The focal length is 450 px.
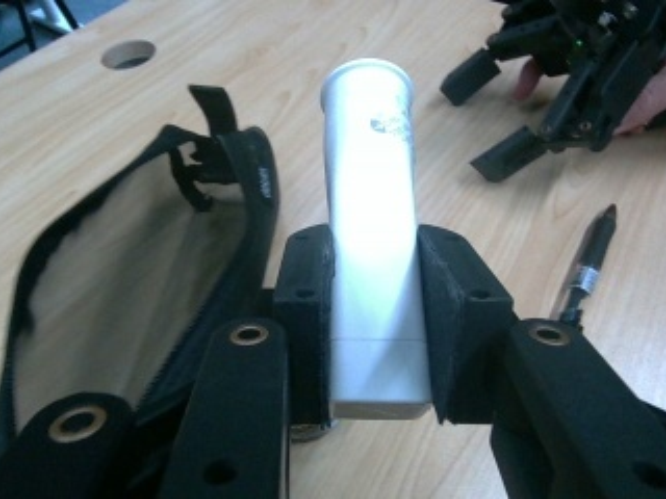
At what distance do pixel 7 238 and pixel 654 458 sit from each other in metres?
0.341

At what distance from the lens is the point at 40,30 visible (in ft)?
5.036

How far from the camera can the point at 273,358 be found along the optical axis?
0.068 metres

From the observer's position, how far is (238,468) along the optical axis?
0.049 m

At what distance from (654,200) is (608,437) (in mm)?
289

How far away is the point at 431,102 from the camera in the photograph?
0.348m

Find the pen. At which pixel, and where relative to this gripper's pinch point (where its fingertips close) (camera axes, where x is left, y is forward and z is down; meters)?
(583, 269), offset (-0.125, 0.129, 0.004)

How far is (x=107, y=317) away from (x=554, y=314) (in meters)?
0.242

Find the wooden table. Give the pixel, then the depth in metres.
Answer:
(15, 146), 0.340 metres

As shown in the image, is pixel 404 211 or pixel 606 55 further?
pixel 606 55

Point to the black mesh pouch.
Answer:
[127, 281]

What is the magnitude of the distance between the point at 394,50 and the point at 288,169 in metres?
0.168

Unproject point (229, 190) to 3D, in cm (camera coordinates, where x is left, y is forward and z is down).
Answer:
(6.6, 29.0, -3.8)

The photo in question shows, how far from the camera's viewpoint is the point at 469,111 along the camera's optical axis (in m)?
0.341

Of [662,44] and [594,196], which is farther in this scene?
[594,196]

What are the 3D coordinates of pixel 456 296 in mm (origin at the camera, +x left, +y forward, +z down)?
(-21, 78, 8)

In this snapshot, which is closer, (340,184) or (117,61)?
(340,184)

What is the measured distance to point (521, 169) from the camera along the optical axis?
0.302m

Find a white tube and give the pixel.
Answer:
[369, 223]

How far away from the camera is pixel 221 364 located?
0.066m

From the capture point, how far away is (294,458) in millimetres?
200
